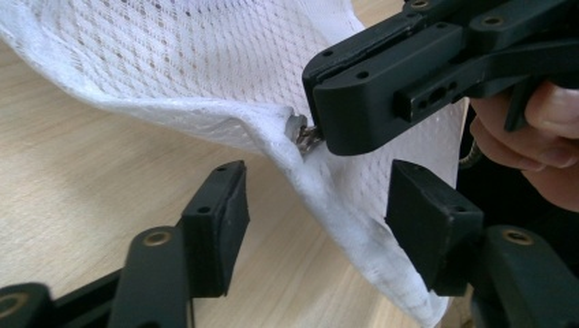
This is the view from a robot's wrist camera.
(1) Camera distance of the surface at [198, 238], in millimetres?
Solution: 70
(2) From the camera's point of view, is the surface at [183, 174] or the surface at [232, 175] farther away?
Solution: surface at [183, 174]
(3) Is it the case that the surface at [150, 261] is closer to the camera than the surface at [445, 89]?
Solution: Yep.
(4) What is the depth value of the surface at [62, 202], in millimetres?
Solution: 102
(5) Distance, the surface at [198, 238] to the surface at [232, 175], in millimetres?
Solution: 25
